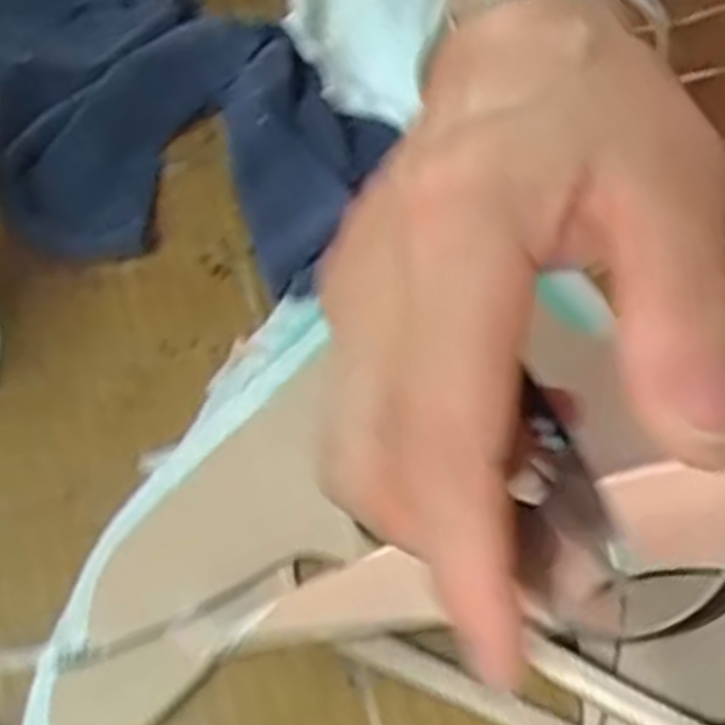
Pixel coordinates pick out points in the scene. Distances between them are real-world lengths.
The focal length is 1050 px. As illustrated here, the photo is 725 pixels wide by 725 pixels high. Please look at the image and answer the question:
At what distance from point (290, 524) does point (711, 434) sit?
0.167 m

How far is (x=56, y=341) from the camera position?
354mm

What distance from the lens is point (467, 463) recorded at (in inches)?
7.34

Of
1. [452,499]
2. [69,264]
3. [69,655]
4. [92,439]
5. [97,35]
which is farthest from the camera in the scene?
[97,35]

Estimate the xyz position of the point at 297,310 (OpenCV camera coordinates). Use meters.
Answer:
(-0.022, -0.018, 0.355)

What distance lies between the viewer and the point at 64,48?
410 millimetres

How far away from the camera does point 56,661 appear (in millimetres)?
290

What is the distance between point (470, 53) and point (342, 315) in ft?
0.228

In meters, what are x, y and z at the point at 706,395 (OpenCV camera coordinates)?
(0.055, 0.005, 0.173)

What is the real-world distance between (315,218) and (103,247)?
7.7 cm

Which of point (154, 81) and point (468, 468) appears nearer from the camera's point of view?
point (468, 468)

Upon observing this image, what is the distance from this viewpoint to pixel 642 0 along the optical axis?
247 millimetres

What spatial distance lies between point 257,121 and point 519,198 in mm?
213

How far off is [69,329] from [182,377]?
0.044m

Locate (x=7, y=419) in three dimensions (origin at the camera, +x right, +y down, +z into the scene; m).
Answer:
(-0.116, 0.019, 0.338)

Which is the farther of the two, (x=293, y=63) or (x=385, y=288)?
(x=293, y=63)

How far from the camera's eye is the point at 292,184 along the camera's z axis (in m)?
0.383

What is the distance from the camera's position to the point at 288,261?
362 millimetres

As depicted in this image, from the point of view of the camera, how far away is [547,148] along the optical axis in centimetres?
20.0

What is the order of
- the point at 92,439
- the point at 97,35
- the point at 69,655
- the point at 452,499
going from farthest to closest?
1. the point at 97,35
2. the point at 92,439
3. the point at 69,655
4. the point at 452,499

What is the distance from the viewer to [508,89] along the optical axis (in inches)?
8.49

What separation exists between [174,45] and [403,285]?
0.803ft

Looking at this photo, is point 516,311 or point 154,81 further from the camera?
point 154,81
